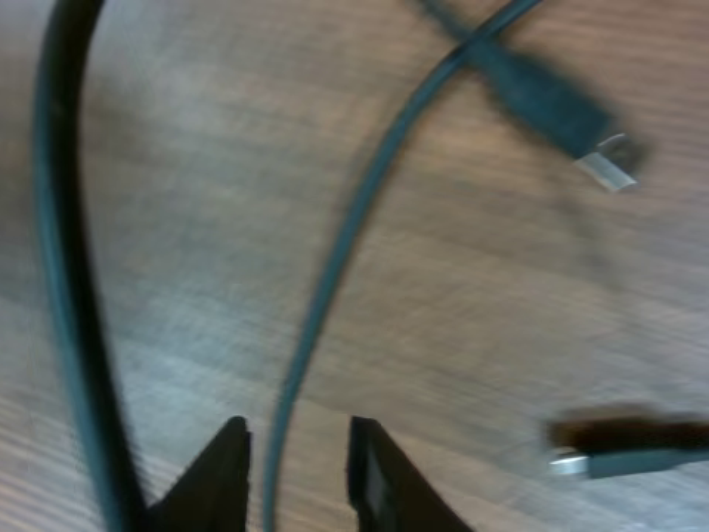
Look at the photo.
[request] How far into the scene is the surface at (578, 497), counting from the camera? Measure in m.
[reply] The camera is 0.151 m from the surface at (578, 497).
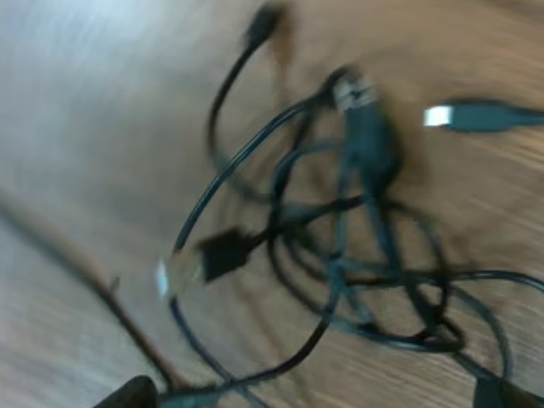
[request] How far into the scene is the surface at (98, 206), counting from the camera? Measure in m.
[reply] The camera is 0.258 m from the surface at (98, 206).
